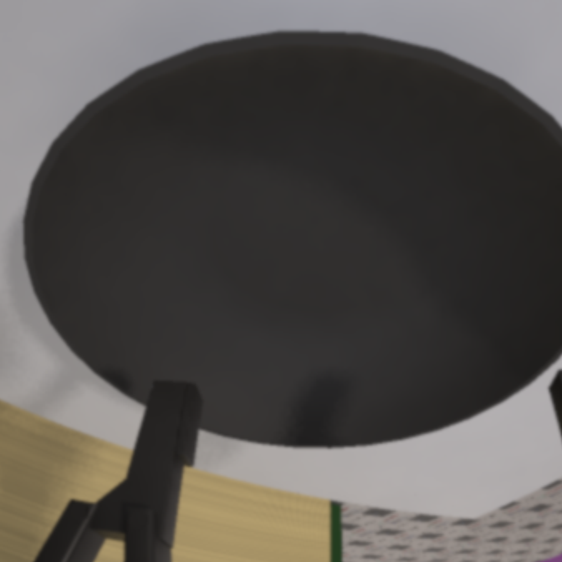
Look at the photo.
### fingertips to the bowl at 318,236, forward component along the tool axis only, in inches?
approx. 2.5in

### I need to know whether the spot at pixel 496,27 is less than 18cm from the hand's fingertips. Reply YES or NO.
YES

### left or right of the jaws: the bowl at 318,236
left

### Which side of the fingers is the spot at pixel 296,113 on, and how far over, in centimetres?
left by 2.2cm

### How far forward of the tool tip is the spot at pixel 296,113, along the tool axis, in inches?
approx. 2.4in

